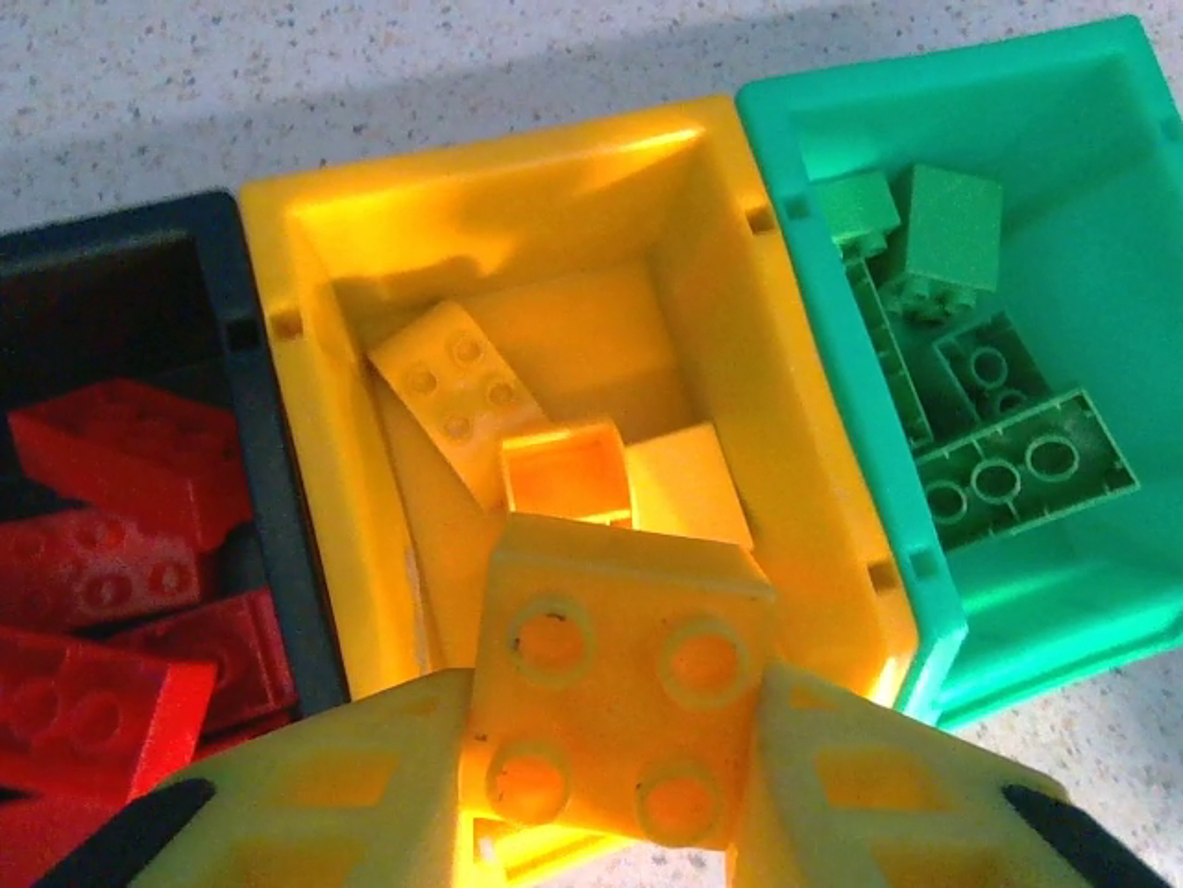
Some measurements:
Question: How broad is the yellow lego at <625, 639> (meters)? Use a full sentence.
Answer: Side to side, the width of the yellow lego at <625, 639> is about 0.031 metres.

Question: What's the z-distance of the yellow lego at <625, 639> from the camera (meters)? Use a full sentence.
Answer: The camera sees the yellow lego at <625, 639> at a depth of 0.081 metres.

